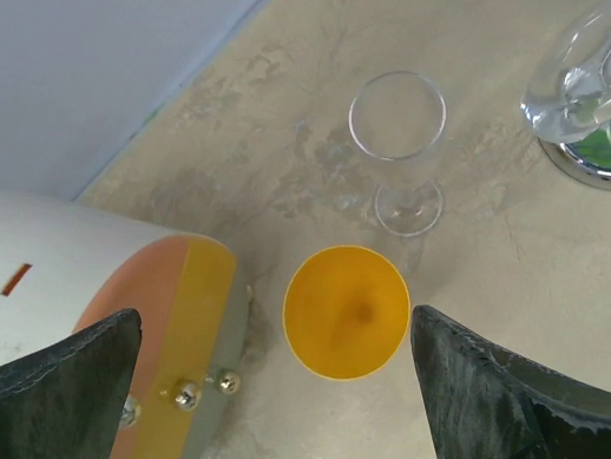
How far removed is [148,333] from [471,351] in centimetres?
23.5

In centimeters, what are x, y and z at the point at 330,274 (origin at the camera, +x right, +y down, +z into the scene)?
(1.8, 3.2, 32.6)

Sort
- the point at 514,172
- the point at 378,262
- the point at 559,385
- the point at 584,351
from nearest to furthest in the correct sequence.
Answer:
the point at 559,385
the point at 378,262
the point at 584,351
the point at 514,172

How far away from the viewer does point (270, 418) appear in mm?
451

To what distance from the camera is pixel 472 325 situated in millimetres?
423

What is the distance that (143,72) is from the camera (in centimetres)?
51.9

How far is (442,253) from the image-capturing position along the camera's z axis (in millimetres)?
442

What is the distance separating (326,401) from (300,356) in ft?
0.567

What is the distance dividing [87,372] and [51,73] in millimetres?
431

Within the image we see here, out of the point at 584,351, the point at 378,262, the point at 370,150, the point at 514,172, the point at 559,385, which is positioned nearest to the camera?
the point at 559,385

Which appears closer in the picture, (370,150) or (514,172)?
(370,150)

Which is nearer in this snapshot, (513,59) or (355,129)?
(355,129)

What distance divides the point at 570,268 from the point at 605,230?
0.151 feet

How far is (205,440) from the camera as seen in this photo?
411 millimetres

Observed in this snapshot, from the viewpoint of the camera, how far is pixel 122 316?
134 mm

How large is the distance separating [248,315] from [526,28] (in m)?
0.397

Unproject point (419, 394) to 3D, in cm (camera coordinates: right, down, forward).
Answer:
(10.6, 15.3, 42.3)

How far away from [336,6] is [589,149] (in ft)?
0.992

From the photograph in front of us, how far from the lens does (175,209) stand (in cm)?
52.1

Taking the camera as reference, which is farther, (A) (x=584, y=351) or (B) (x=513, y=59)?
(B) (x=513, y=59)

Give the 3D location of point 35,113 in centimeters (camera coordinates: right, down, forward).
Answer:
(-27.5, -11.8, 46.2)

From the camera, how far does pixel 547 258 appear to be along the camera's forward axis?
0.419 m

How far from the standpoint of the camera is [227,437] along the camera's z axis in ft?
1.500
